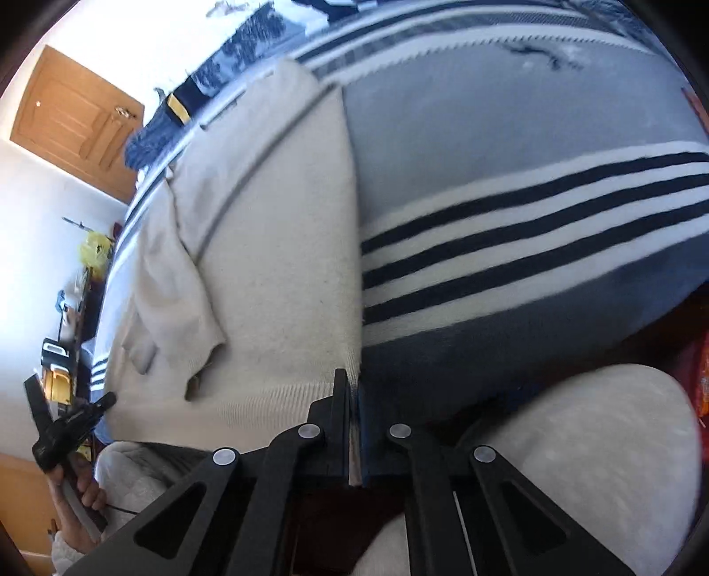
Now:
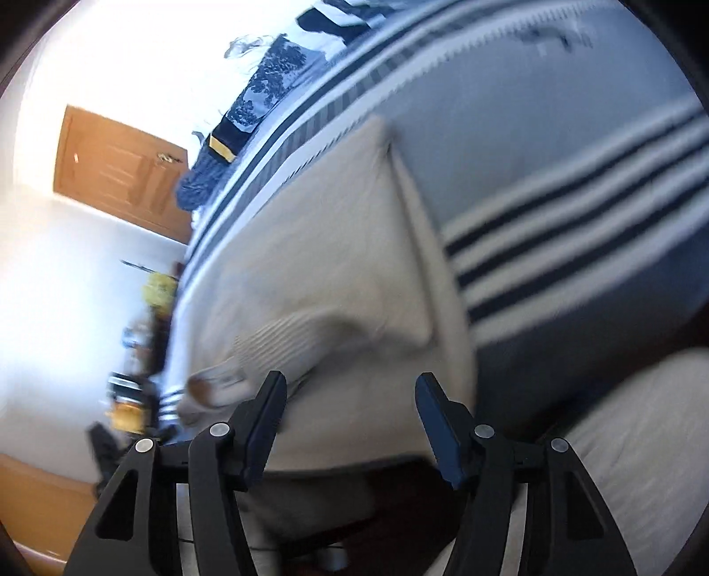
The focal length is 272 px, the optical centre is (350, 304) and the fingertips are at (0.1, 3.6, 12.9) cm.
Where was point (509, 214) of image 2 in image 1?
[454, 212]
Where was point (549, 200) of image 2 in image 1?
[499, 205]
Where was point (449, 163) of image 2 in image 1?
[401, 152]
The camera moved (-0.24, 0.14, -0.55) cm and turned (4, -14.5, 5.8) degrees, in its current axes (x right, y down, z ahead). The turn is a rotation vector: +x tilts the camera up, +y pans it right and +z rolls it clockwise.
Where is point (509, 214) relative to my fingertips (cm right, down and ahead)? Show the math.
Same point in image 1: (454, 212)
Lens distortion: too large to triangulate
Estimated depth ~ 13.2 cm
Right of the camera ~ 9.2 cm
Down from the camera ~ -5.2 cm
Offset = (right, down, depth) - fingertips = (9.2, -5.2, 13.2) - (0.1, 3.6, 12.9) = (9.1, -8.8, 0.3) cm
Between the fingers? no
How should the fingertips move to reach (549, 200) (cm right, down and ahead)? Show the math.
Same point in image 1: (499, 205)
Lens distortion: too large to triangulate
Estimated depth ~ 11.5 cm
Right of the camera ~ 11.3 cm
Down from the camera ~ -5.9 cm
Offset = (right, down, depth) - fingertips = (11.3, -5.9, 11.5) - (0.1, 3.6, 12.9) = (11.2, -9.5, -1.4) cm
Between the fingers? no
